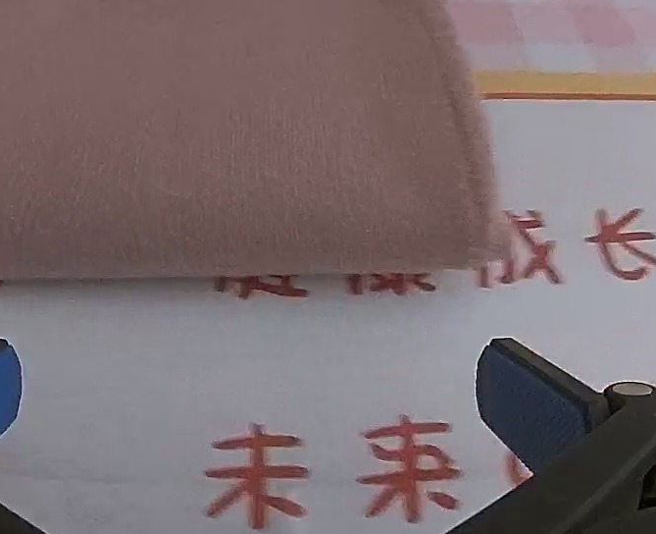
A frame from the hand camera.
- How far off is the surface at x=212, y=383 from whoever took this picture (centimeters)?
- 18.3 cm
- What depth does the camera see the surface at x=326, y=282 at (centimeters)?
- 20.1 cm
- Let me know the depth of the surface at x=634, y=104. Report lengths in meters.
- 0.248 m
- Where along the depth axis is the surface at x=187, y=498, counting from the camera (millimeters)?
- 166 mm
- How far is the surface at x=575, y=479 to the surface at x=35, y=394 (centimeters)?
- 14.6 cm
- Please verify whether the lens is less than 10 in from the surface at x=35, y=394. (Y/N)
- Y
